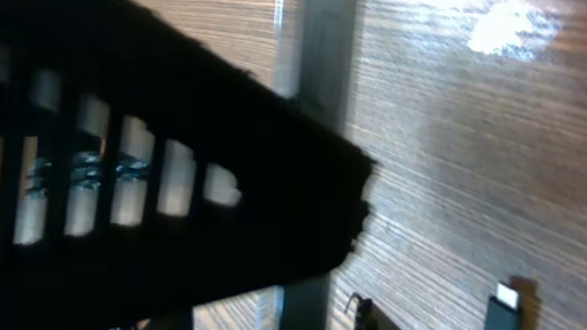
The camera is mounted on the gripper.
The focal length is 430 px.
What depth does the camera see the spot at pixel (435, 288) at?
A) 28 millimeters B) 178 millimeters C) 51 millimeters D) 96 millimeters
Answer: B
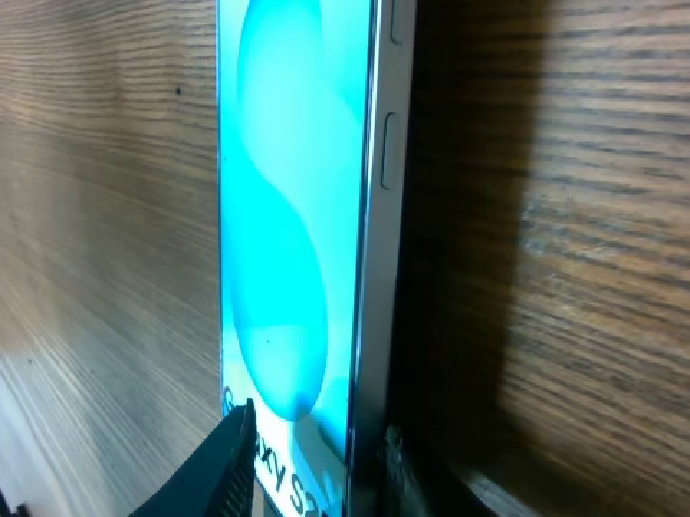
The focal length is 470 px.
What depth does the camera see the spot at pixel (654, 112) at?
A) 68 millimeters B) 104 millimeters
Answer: A
